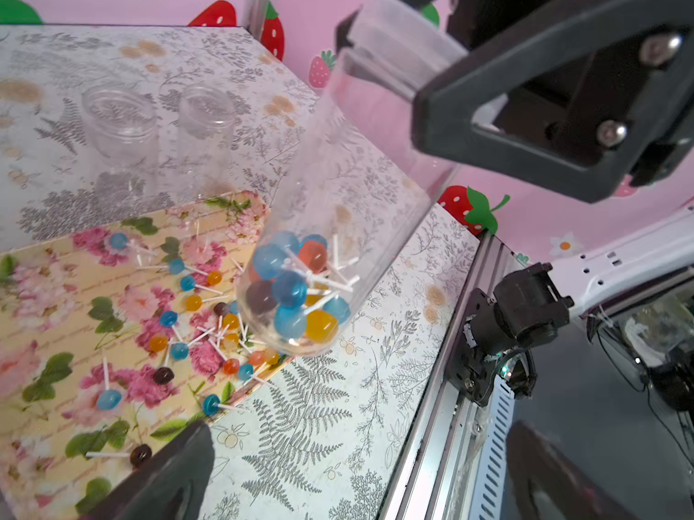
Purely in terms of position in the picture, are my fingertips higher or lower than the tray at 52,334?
lower
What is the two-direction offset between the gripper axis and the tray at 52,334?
left 25.5 cm, down 7.8 cm
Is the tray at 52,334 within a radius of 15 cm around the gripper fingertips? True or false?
false
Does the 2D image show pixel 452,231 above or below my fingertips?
above
